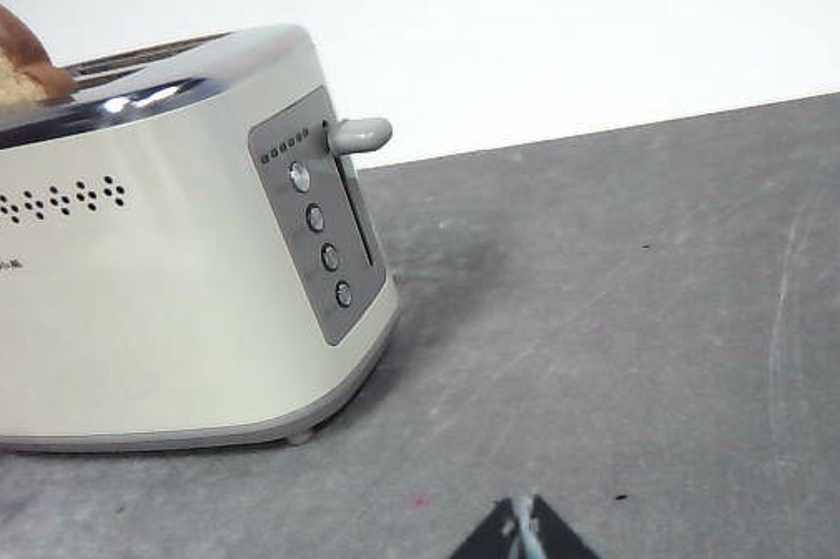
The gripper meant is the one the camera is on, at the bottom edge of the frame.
> How far apart sideways are the gripper tips and the button, and in what direction?
Options: left by 10.6 cm | right by 10.6 cm
left by 10.6 cm
> What is the depth gap between the gripper fingertips and the button, along the approach direction only?
Options: 18.6 cm | 26.3 cm
26.3 cm
